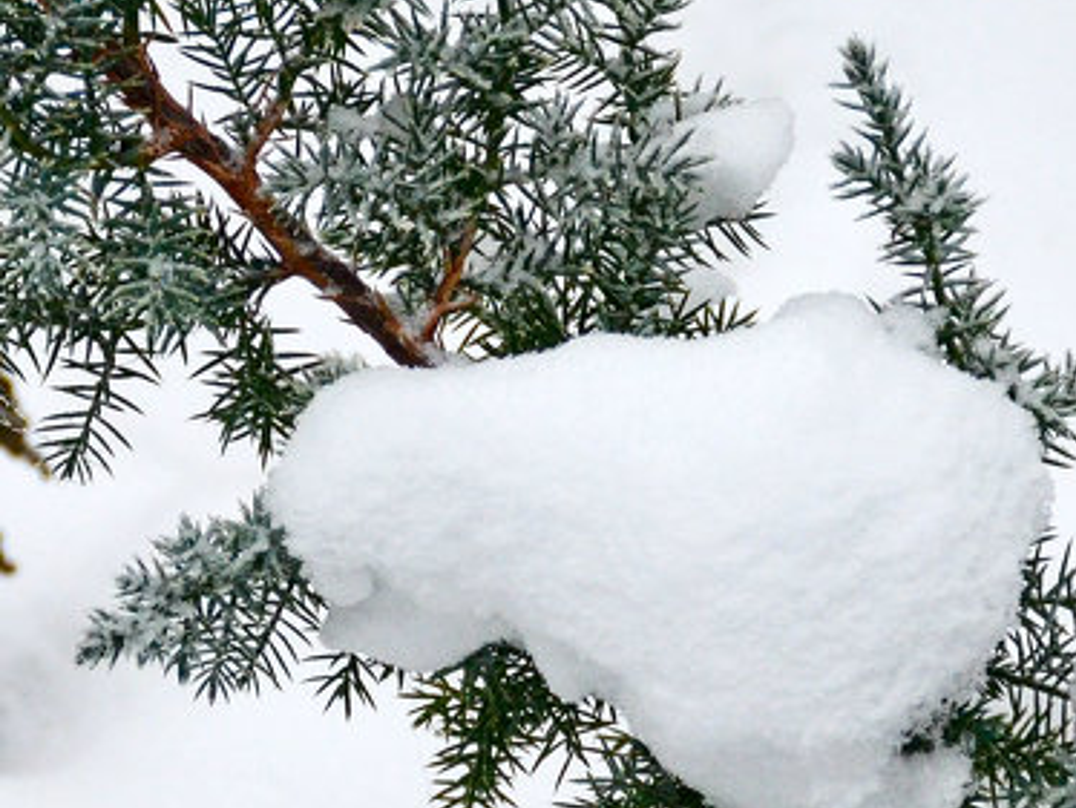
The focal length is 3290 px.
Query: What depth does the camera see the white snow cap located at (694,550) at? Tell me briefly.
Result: Measured from the camera, the white snow cap located at (694,550) is 0.645 metres away.
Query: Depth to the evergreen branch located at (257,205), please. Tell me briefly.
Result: From the viewpoint of this photo, the evergreen branch located at (257,205) is 0.685 metres away.
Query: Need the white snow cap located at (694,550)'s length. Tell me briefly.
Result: Along its longest axis, the white snow cap located at (694,550) measures 0.149 metres.
